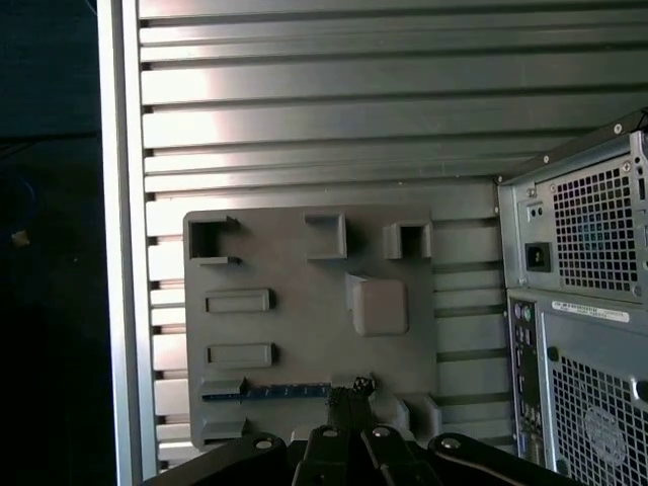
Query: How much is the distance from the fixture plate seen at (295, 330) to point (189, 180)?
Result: about 0.162 m
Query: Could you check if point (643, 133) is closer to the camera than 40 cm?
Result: yes
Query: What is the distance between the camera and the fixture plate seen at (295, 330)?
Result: about 0.349 m
